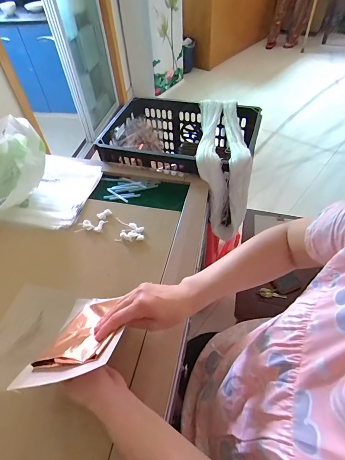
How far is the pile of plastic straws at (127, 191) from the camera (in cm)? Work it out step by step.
Edge pixels: (104, 195), (157, 187)
True size ≈ 14.0 cm
Size in pixels = √((157 − 104)² + (195 − 187)²) = 54 px
Focal length ≈ 280 px
Distance from the camera = focal length × true size / size in pixels = 280 × 14.0 / 54 = 72.6 cm
